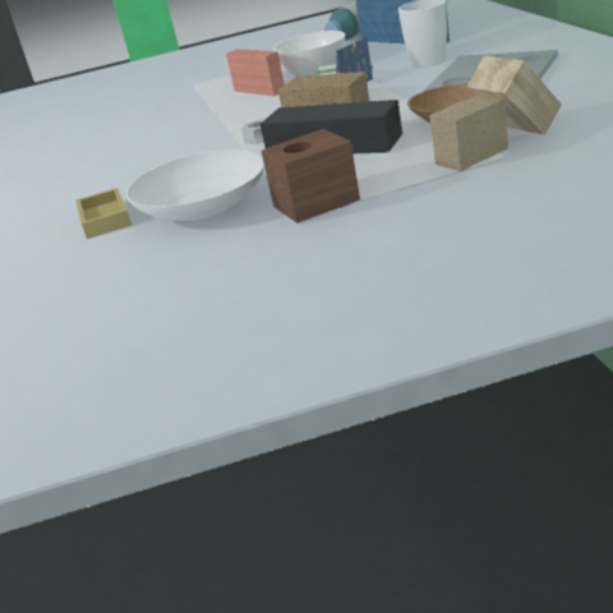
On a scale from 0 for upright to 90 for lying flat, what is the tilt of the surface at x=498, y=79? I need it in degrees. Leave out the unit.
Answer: 49
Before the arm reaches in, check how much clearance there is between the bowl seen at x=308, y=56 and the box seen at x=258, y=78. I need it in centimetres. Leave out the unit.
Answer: 3
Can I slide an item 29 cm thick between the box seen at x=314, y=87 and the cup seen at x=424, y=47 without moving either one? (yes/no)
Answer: no
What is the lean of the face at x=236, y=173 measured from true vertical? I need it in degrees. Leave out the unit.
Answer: 52
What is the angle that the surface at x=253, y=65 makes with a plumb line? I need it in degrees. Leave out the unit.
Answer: 0
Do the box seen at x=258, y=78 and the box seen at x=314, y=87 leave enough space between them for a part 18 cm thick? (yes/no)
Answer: no
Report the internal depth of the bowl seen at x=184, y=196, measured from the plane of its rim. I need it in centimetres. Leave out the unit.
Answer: 3
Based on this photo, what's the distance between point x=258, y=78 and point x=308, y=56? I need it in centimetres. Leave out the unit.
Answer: 9
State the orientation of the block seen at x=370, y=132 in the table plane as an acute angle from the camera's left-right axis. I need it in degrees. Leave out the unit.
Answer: 22
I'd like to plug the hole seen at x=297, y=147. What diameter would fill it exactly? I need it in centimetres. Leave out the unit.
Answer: 3
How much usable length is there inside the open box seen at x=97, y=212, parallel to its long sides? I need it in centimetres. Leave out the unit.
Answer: 8
